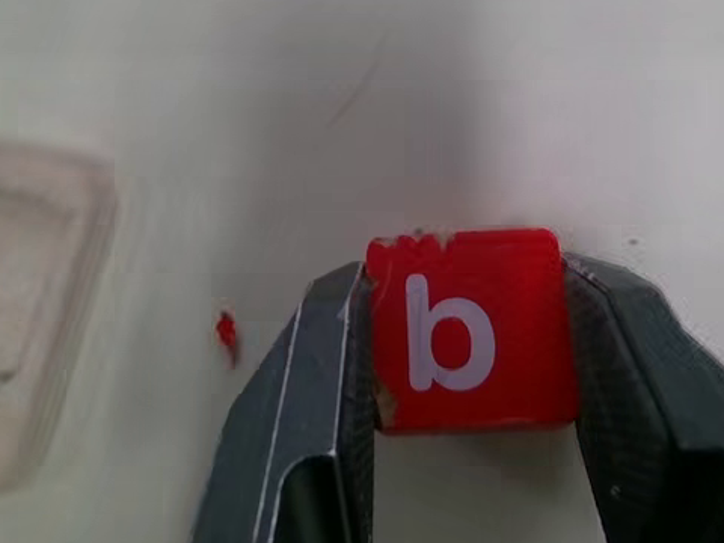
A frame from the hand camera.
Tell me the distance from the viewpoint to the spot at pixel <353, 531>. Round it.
7cm
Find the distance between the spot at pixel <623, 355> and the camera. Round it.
7cm
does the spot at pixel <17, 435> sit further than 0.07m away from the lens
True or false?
true
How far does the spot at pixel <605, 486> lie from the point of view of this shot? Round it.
7cm
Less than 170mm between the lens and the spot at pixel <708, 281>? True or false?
true
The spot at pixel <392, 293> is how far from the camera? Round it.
9cm
